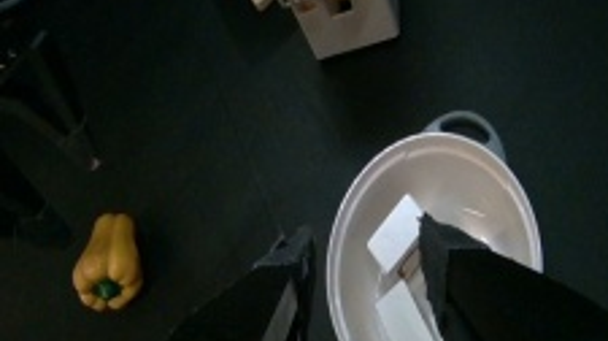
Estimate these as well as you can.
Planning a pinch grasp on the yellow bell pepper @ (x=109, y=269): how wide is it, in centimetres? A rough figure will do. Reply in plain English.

Edge to edge, the yellow bell pepper @ (x=109, y=269) spans 5 centimetres.

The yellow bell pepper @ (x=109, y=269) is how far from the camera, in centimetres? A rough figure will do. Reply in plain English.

The yellow bell pepper @ (x=109, y=269) has a depth from the camera of 34 centimetres.

